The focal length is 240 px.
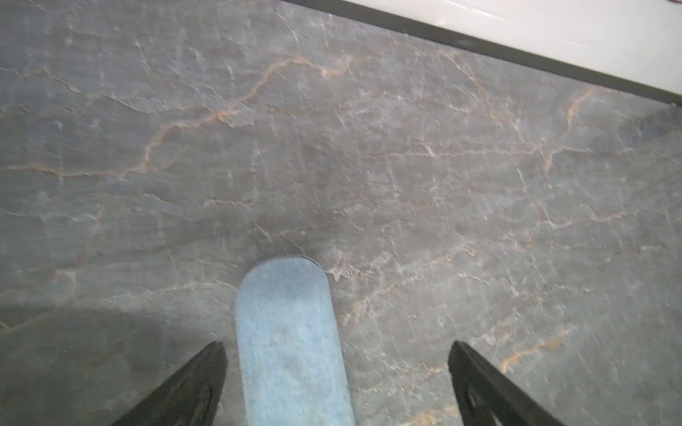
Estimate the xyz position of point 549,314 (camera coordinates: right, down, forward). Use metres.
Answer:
(0.196, 0.087, 0.221)

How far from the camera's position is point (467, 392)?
0.269 feet

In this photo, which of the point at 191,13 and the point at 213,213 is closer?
the point at 213,213

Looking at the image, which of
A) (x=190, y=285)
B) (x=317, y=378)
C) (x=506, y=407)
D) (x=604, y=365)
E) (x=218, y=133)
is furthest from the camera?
(x=604, y=365)

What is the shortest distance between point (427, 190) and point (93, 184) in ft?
0.84

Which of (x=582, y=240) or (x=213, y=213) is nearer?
(x=213, y=213)

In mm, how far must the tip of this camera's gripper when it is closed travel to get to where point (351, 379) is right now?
104

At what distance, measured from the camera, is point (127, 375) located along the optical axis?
0.493 feet

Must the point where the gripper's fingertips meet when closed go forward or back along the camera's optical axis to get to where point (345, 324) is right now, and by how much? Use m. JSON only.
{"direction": "forward", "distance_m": 0.087}

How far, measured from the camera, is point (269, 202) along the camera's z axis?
186 mm

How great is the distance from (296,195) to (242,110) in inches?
3.13

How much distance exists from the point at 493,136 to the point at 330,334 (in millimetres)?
238

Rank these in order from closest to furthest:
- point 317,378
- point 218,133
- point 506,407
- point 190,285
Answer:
point 506,407, point 317,378, point 190,285, point 218,133

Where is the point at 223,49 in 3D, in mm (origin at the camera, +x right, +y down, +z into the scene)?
(-97, -130, 200)

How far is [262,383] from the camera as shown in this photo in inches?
5.40

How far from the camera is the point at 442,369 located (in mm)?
192

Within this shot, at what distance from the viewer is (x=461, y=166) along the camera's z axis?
0.751 feet

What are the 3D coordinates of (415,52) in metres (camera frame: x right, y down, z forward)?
(0.078, -0.155, 0.242)

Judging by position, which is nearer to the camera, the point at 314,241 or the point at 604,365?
the point at 314,241

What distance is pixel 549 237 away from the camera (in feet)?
0.78

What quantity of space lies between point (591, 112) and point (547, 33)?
0.329ft

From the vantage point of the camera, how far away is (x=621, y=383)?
0.737 ft

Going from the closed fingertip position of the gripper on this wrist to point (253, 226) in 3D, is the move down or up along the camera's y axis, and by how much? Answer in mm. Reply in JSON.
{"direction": "up", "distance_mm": 42}

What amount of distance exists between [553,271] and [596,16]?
26.4 cm

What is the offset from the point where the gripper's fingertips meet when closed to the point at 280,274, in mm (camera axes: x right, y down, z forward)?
(-37, -15, 56)

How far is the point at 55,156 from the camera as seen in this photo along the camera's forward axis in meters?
0.16

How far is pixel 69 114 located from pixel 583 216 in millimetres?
461
